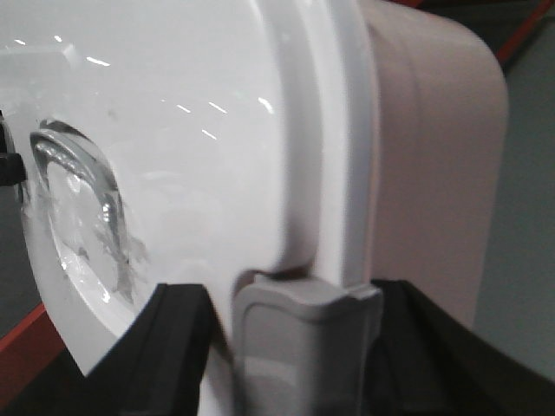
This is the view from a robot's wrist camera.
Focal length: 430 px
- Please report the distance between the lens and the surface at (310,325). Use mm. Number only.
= 80
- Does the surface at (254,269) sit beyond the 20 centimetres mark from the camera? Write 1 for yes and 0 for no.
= 0
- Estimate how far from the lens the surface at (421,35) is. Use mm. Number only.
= 104
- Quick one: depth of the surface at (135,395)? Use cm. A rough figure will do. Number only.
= 7
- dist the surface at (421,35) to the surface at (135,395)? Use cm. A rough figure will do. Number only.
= 10
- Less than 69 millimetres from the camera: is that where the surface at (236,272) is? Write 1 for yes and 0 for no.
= 0
